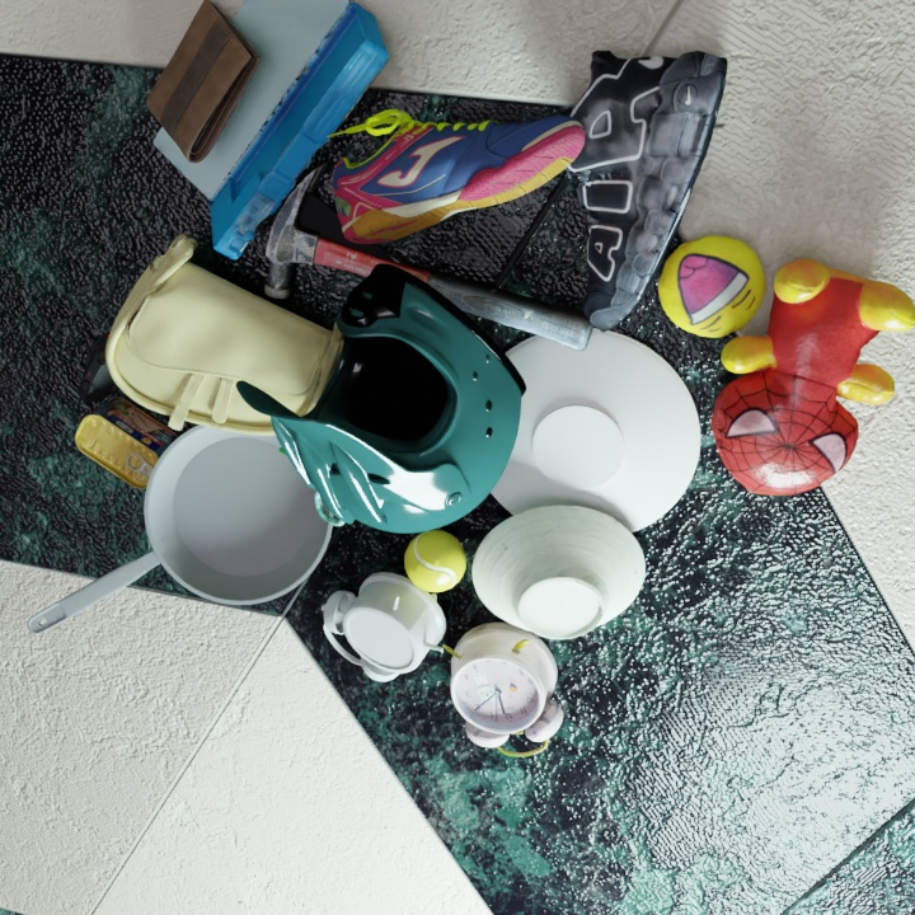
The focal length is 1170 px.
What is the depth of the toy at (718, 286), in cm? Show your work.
Edges: (657, 286), (766, 286)
True size across the view ≈ 9.8 cm
Size in the image = 766 - 657 = 109 px
Distance = focal length · true size / size in the image = 1170 · 9.8 / 109 = 105.2 cm
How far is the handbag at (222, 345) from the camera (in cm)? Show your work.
Edges: (129, 292), (312, 409)
True size across the view ≈ 21.7 cm
Size in the image = √((312 - 129)² + (409 - 292)²) = 217 px
Distance = focal length · true size / size in the image = 1170 · 21.7 / 217 = 117.0 cm
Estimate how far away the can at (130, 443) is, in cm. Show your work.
Edges: (83, 417), (155, 464)
True size across the view ≈ 9.4 cm
Size in the image = √((155 - 83)² + (464 - 417)²) = 86 px
Distance = focal length · true size / size in the image = 1170 · 9.4 / 86 = 127.9 cm
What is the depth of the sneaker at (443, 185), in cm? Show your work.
Edges: (336, 208), (581, 124)
True size across the view ≈ 22.2 cm
Size in the image = √((581 - 336)² + (208 - 124)²) = 259 px
Distance = focal length · true size / size in the image = 1170 · 22.2 / 259 = 100.3 cm
